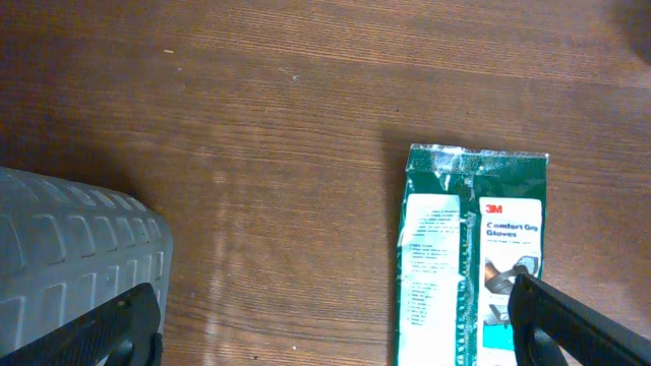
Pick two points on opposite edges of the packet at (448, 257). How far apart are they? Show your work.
Physical size ≈ 13.0 cm
Edge pixels: (397, 254), (541, 263)
Apparent size = sqrt((541 - 397)^2 + (263 - 254)^2) = 144 px
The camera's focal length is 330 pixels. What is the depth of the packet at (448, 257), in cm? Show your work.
Distance = focal length * physical size / apparent size = 330 * 13.0 / 144 = 29.8 cm
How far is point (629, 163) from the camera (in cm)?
31.2
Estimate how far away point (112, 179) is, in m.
0.318
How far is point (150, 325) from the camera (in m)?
0.091
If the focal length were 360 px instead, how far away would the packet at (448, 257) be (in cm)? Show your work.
Distance = focal length * physical size / apparent size = 360 * 13.0 / 144 = 32.5 cm
